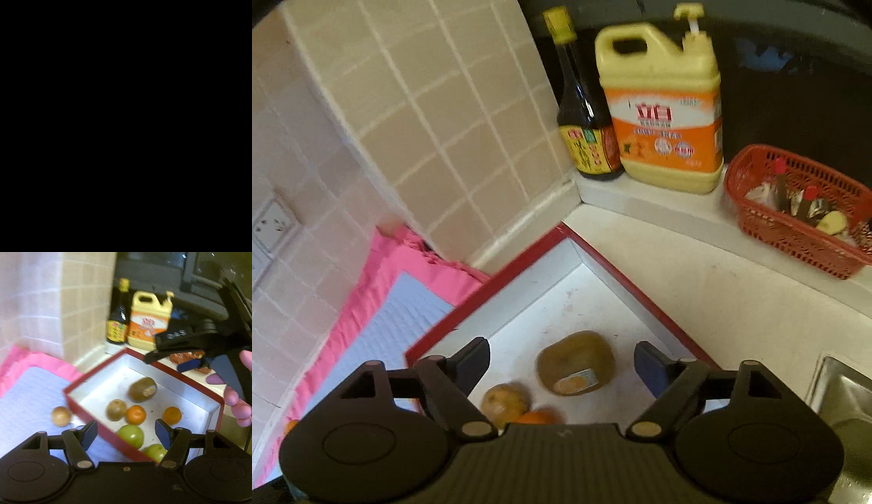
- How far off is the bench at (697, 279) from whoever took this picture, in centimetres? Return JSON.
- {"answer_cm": 33.2}
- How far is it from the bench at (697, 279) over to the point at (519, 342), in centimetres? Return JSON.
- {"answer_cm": 22.5}
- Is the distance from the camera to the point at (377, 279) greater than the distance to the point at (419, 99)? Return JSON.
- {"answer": true}
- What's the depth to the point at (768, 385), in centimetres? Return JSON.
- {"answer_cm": 6.7}
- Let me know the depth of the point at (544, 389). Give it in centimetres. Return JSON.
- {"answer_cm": 26.6}
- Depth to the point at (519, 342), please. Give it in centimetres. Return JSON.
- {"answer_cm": 31.0}
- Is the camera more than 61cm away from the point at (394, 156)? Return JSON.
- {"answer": false}
